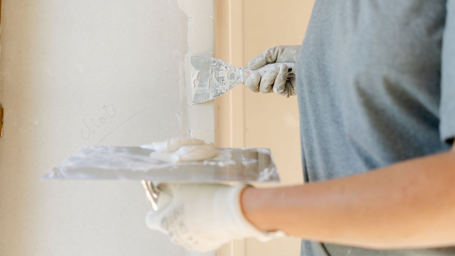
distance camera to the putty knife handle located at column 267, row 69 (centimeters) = 75.5
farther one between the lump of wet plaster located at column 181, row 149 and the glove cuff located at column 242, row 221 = lump of wet plaster
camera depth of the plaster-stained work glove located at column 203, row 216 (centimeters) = 42.9
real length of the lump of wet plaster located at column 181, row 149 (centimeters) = 10.1
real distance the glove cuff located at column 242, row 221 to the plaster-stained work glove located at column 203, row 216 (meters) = 0.057
